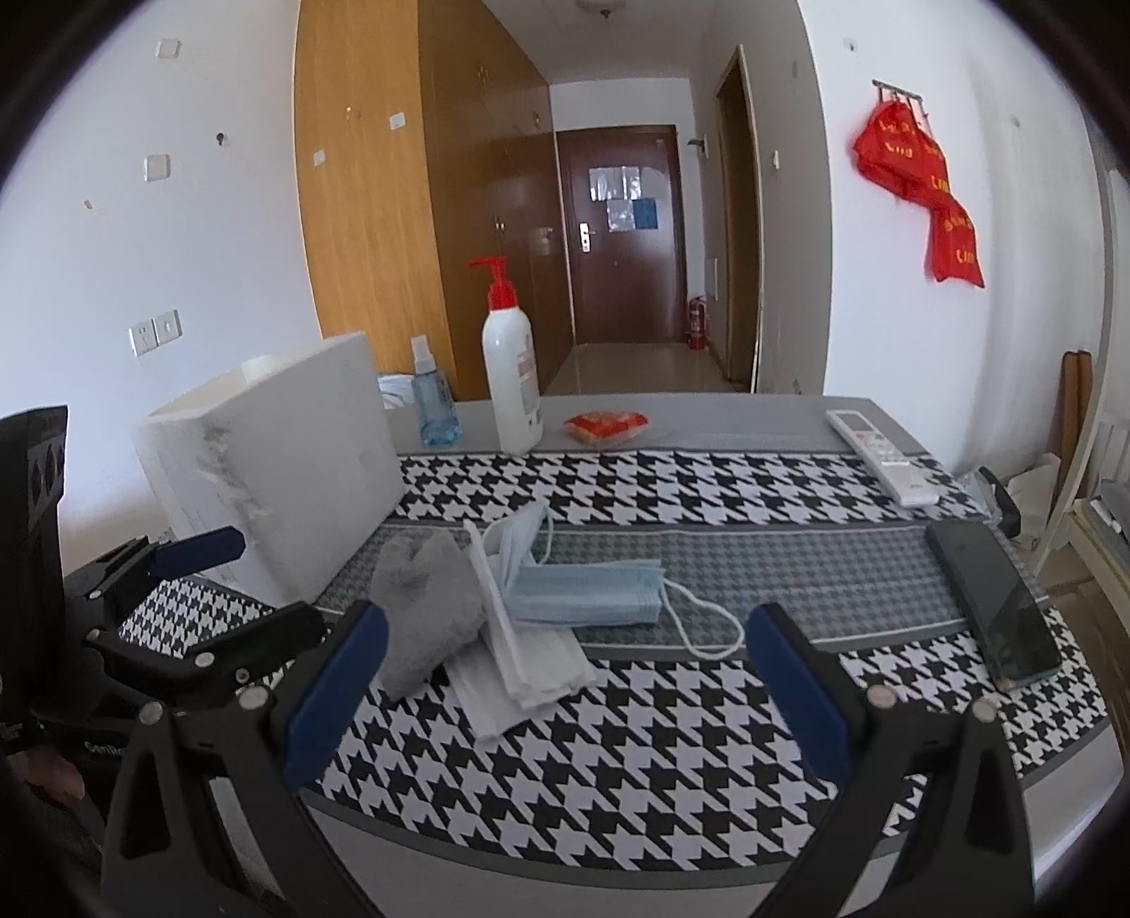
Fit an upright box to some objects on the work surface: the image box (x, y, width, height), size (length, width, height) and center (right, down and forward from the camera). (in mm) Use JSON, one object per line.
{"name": "white tissue", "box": [445, 524, 151, 215], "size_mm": [72, 72, 29], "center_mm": [-31, 102, 215]}

